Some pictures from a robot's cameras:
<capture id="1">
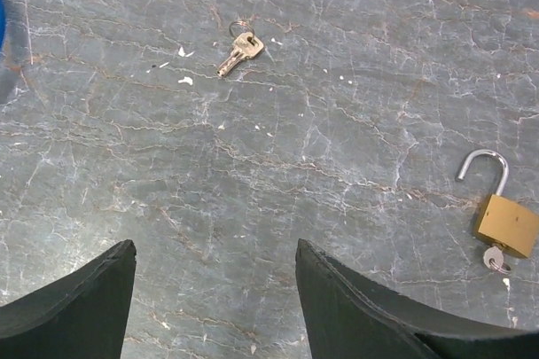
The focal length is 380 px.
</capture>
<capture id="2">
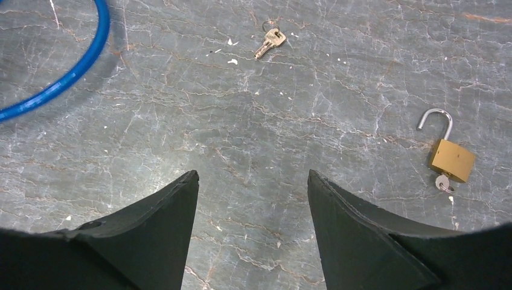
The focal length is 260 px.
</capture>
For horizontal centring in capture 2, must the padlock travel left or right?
left
